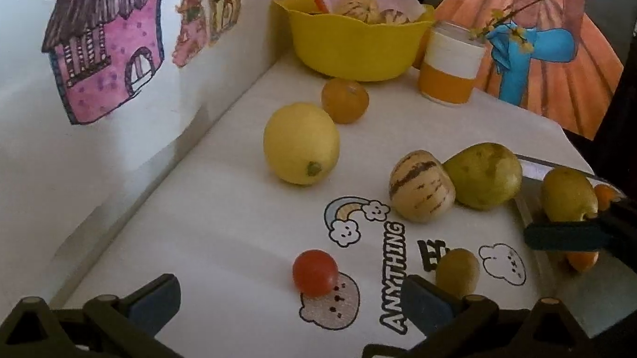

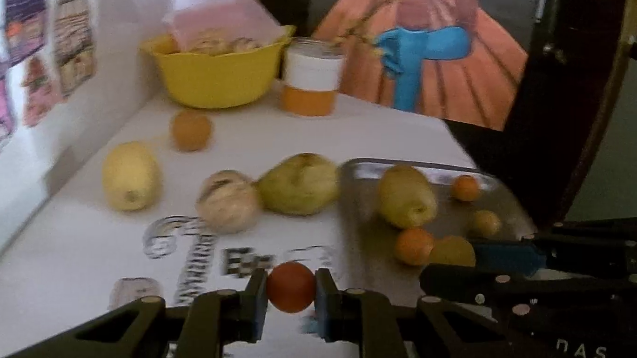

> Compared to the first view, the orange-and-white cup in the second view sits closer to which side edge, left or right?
Left
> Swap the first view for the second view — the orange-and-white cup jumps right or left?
Left
